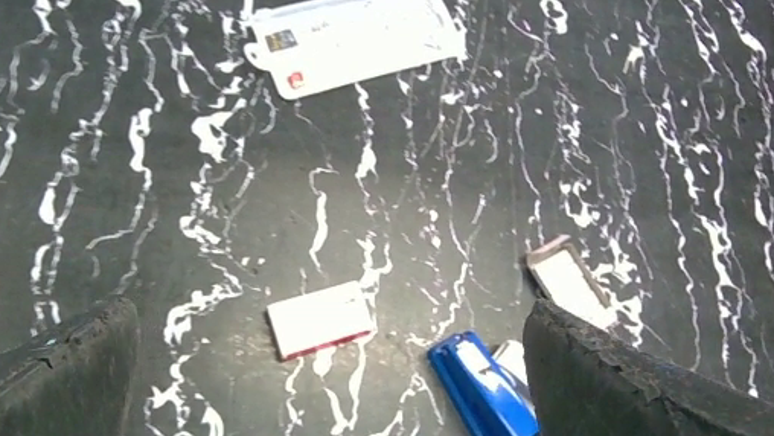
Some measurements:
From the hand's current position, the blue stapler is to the right.
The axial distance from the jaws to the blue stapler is 0.122 metres.
